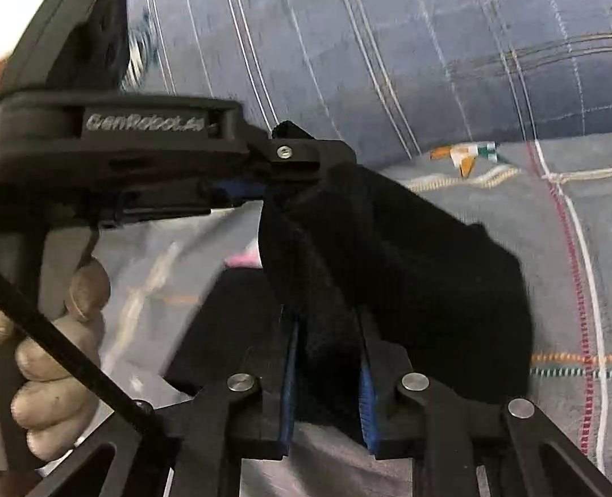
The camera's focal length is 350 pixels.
From this vantage point, how far off is the surface at [64, 381]? No need to be exact. Tell me briefly. The surface at [64, 381] sits 10 centimeters from the camera.
From this vantage point, how far off is the surface at [375, 474]? No need to be exact. Tell me briefly. The surface at [375, 474] sits 17 centimeters from the camera.
From this vantage point, how far off is the surface at [447, 62]? No need to be exact. Tell me briefly. The surface at [447, 62] sits 33 centimeters from the camera.
From this vantage point, how far off is the surface at [577, 145]? No need to be exact. Tell me briefly. The surface at [577, 145] sits 27 centimeters from the camera.
From this vantage point, how far off is the surface at [526, 166]? No need to be exact. Tell me briefly. The surface at [526, 166] sits 29 centimeters from the camera.
From this vantage point, how far off is the surface at [387, 150]? No need to be exact. Tell me briefly. The surface at [387, 150] sits 41 centimeters from the camera.
What distance is the surface at [485, 53] from the camera at? No need to be exact. Tell me briefly. The surface at [485, 53] sits 30 centimeters from the camera.
